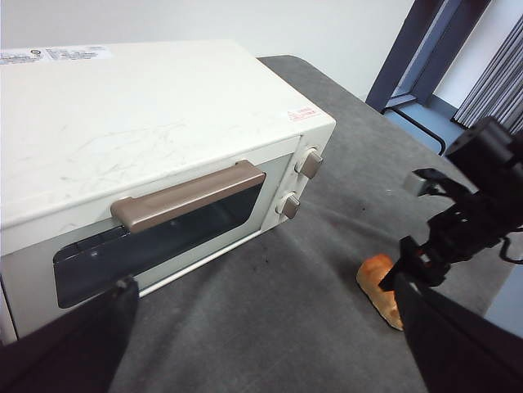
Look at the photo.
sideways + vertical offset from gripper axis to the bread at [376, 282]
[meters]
Right: 0.15 m and down: 0.22 m
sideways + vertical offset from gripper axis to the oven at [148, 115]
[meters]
Left: 0.11 m and up: 0.02 m
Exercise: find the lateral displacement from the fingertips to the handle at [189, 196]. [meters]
Left: 0.06 m
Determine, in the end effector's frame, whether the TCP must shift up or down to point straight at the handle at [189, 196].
Down
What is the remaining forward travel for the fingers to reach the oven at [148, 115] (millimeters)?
234 mm
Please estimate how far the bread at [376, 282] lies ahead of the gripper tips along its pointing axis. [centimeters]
33 cm
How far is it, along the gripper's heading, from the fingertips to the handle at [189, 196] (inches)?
7 in
